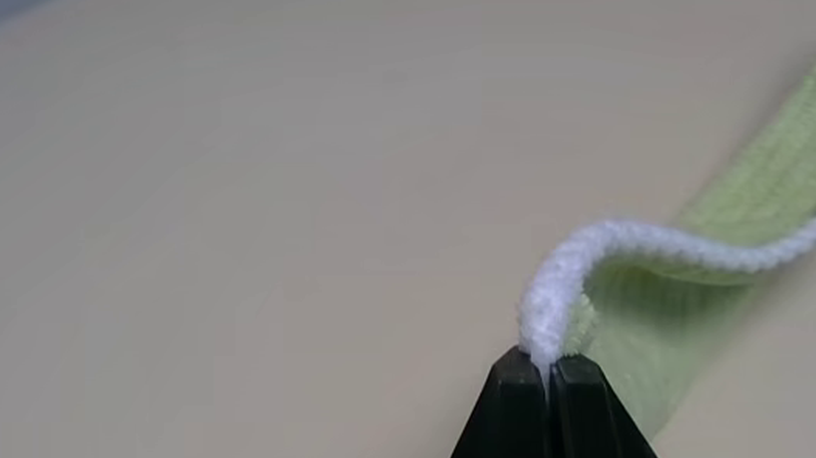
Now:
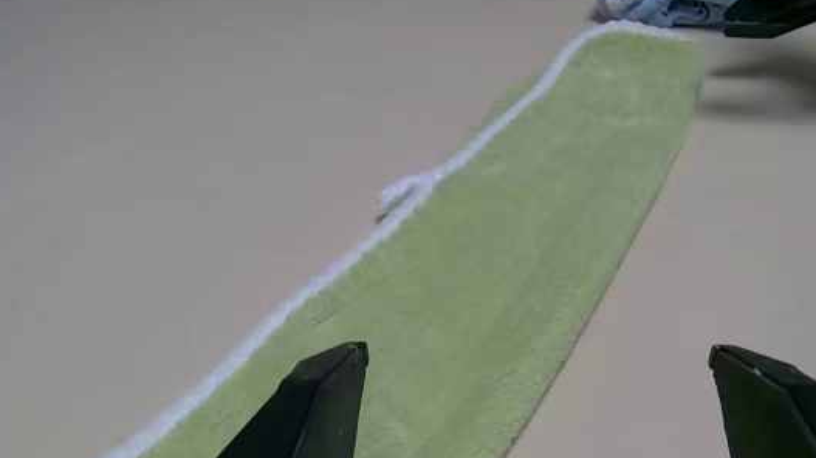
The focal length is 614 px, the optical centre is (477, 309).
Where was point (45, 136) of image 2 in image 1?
[418, 67]
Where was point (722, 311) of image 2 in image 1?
out of view
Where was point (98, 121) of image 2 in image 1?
[459, 56]
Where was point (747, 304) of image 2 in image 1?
out of view
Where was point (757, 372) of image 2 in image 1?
on the gripper
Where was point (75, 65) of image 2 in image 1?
out of view
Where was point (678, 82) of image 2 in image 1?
out of view
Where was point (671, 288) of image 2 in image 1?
out of view
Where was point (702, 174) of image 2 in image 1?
out of view
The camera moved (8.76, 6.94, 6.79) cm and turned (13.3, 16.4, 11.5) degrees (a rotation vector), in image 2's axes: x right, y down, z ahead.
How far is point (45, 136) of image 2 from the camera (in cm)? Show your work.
In image 1: (418, 67)
Lens distortion: small
Corrected for the turn = (418, 67) rotated by (-13.3, -16.4, -11.5) degrees = (205, 242)
Parallax in x = 205 - 45 = 160 px
Pixels from centre = 205 - 477 = -272 px
Depth = (focal length · move right - pixels from centre · move ahead) / parallax = (614 · 8.76 - (-272) · 6.79) / 160 = (5378.64 - (-1846.88)) / 160 = 7225.52 / 160 = 45.2 cm
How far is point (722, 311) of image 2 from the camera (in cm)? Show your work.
In image 1: out of view, so can't triangulate
Depth by eye ≈ 25.4 cm
